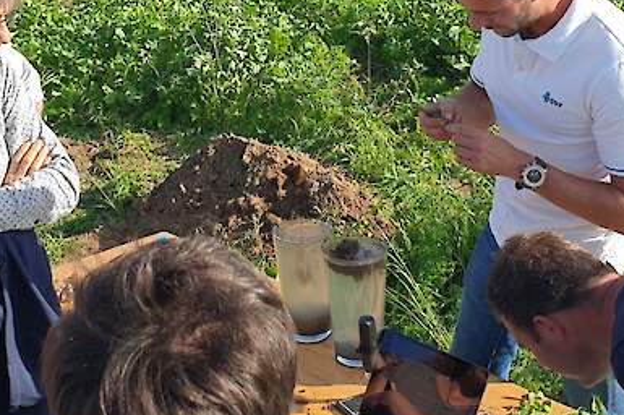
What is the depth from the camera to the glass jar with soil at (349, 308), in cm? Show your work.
Opposite edges: (355, 237), (355, 367)
Physical span across the line of sight ≈ 33.0 cm
Apparent span = 367 - 237 = 130 px
Focal length ≈ 1110 px
Depth = focal length * physical span / apparent span = 1110 * 33.0 / 130 = 281.8 cm
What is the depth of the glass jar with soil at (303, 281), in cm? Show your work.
Opposite edges: (304, 220), (301, 342)
Physical span across the line of sight ≈ 32.1 cm
Apparent span = sqrt((304 - 301)^2 + (342 - 220)^2) = 122 px
Depth = focal length * physical span / apparent span = 1110 * 32.1 / 122 = 292.1 cm
